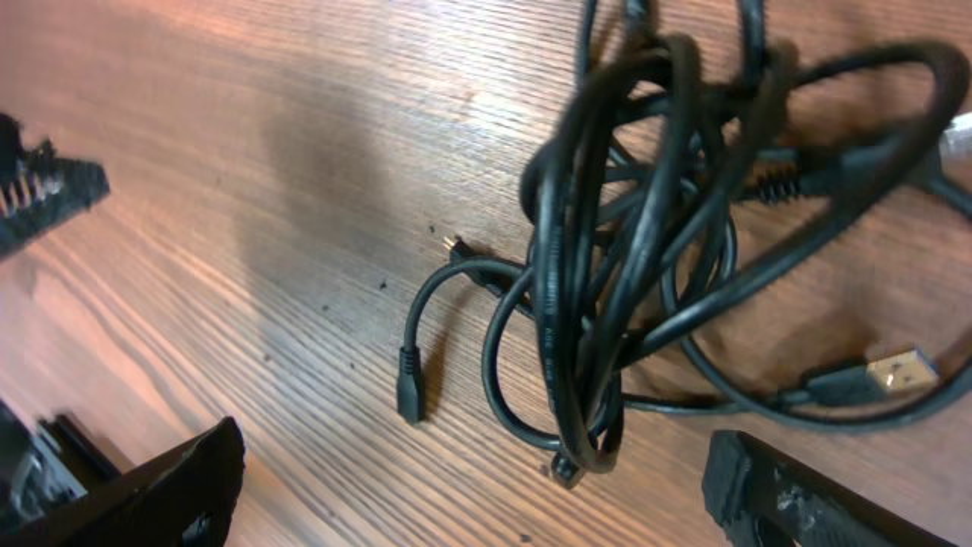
### How far is the small black plug at x=410, y=356 displaced sideways from the gripper fingers? Give it in m. No need to be exact. Answer in JSON. Use signs: + is right.
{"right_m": -0.03}

### Estimate the camera's range to the small black plug at x=410, y=356. Give it in m. No need to be exact. Answer in JSON.
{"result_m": 0.23}

